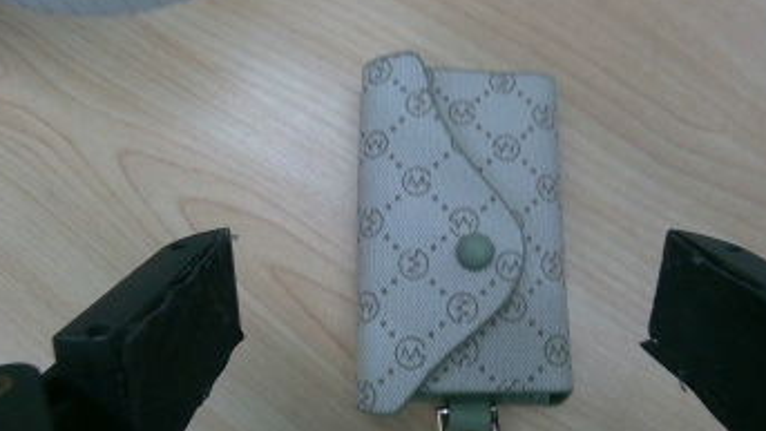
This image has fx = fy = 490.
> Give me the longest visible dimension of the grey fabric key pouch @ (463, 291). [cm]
I make the grey fabric key pouch @ (463, 291) about 10 cm.
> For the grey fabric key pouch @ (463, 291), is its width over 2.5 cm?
Yes.
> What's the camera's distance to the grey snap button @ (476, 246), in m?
About 0.14 m.
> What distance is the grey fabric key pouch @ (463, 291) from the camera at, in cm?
About 14 cm from the camera.
